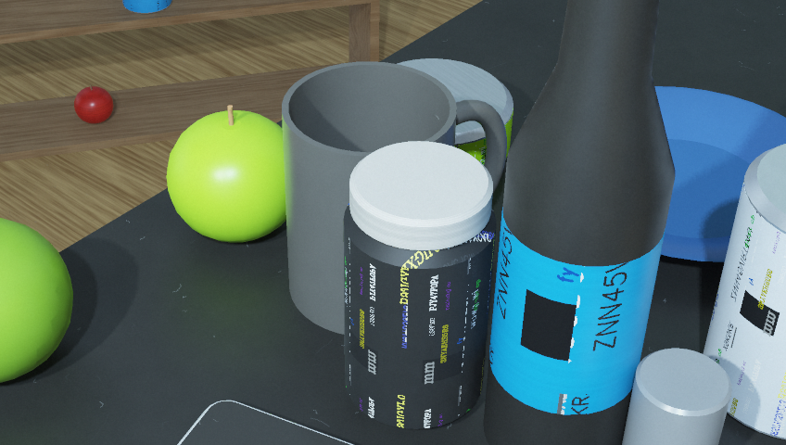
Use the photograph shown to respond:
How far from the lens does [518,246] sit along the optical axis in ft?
1.48

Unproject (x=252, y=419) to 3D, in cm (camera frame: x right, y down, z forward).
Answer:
(-5.9, 8.3, 52.3)

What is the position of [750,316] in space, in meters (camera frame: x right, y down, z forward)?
(0.144, 0.038, 0.504)

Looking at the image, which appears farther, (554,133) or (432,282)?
(432,282)

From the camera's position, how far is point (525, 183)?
43.5 cm

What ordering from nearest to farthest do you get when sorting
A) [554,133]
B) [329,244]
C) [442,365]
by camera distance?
[554,133] < [442,365] < [329,244]

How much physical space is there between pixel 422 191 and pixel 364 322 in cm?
6.1

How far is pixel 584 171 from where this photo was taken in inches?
16.57

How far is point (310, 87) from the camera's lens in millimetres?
565

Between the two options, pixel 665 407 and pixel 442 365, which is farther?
pixel 442 365

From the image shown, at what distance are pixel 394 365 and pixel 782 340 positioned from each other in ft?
0.51

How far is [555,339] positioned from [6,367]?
230mm

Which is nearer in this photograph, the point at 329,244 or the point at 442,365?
the point at 442,365

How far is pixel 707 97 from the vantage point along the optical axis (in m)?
0.71

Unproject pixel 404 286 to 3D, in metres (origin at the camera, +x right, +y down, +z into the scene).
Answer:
(0.004, 0.025, 0.476)

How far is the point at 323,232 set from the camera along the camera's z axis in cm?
54.5

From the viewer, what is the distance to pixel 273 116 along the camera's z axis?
2364 millimetres

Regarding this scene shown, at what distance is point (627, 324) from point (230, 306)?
20.8cm

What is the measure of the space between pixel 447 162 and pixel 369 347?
0.266 ft

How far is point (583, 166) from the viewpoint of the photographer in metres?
0.42

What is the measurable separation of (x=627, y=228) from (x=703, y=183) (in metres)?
0.26

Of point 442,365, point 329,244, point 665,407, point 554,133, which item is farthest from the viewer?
point 329,244

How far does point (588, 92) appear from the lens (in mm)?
413
